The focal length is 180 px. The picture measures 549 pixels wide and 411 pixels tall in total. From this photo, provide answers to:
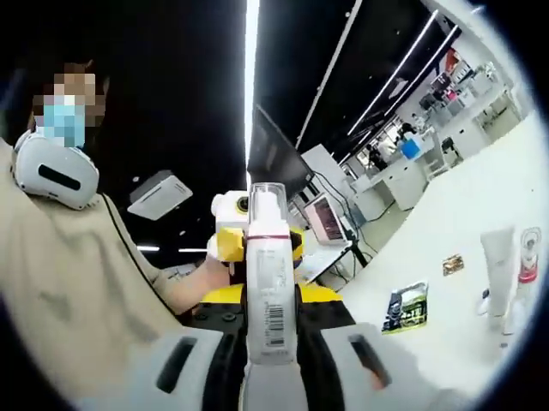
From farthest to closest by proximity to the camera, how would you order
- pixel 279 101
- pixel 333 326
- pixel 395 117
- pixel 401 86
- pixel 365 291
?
pixel 395 117
pixel 401 86
pixel 279 101
pixel 365 291
pixel 333 326

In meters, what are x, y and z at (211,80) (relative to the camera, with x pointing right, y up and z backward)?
(-0.670, 1.384, -1.553)

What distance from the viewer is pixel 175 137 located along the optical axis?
2004mm

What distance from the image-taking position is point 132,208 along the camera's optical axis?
2.139 m

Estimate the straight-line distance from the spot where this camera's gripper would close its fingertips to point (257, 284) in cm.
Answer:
3.9

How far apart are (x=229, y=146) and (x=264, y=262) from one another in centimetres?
301.4

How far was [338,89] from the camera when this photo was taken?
9.762 ft

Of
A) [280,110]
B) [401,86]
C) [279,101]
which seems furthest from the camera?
[401,86]

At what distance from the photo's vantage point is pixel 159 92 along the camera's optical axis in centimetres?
129.9

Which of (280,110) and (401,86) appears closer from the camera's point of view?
(280,110)

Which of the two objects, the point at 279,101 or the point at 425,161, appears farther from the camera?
the point at 279,101

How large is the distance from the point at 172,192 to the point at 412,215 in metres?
2.967

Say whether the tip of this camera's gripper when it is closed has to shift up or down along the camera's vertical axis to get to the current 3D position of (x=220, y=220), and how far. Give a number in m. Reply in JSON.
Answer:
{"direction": "up", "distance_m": 0.036}

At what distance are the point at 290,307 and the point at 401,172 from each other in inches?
117.34

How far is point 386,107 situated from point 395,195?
357.4cm

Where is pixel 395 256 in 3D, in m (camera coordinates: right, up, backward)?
(0.472, -0.195, -0.554)

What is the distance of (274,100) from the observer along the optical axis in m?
2.546

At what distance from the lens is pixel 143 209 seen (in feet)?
7.789

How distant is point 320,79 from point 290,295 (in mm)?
3365

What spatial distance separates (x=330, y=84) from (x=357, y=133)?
2533 mm

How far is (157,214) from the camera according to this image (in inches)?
109.56

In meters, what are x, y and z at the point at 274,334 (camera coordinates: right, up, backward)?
(0.001, -0.071, -0.081)

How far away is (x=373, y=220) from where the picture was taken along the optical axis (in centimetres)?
346.5

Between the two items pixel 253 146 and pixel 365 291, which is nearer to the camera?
pixel 365 291

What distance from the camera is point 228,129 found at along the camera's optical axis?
248.0cm

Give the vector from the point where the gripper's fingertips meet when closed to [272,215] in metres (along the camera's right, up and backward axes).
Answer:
(-0.011, 0.049, 0.003)

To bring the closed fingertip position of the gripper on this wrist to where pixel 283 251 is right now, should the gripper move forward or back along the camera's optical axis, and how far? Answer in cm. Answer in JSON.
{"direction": "back", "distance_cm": 2.0}
